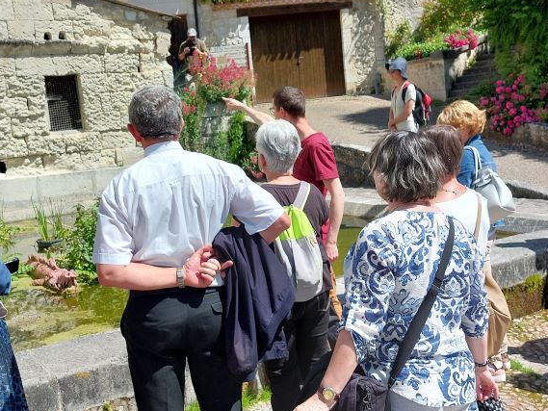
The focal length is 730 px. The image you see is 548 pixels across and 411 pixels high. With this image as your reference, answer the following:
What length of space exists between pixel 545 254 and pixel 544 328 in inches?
22.9

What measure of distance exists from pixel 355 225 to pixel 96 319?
3510 millimetres

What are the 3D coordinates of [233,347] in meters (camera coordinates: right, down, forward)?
(-0.13, 0.47, 2.41)

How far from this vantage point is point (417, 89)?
7543mm

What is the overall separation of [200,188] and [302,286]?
64 cm

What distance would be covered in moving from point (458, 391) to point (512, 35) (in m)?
11.5

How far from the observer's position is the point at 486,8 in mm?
12902

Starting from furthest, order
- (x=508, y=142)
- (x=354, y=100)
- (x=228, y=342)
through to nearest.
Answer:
(x=354, y=100) > (x=508, y=142) > (x=228, y=342)

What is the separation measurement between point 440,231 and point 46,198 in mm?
10591

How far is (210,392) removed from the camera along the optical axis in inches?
97.3

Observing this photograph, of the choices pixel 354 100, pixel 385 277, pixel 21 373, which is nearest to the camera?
pixel 385 277

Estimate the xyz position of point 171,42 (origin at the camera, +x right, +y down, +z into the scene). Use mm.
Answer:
(-2424, -3857, 17343)

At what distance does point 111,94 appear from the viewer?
12.5 m

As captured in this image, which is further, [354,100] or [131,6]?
[354,100]

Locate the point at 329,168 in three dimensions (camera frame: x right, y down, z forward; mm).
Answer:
(298, -195, 3912)

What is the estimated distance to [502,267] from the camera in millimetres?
4784

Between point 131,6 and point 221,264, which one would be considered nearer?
point 221,264

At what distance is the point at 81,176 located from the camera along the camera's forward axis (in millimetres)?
12187

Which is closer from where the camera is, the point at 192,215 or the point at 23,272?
the point at 192,215

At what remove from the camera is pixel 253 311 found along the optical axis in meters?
2.48

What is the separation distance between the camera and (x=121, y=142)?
12.8 m

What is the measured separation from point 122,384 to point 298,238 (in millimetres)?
1179

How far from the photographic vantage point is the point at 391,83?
691 inches
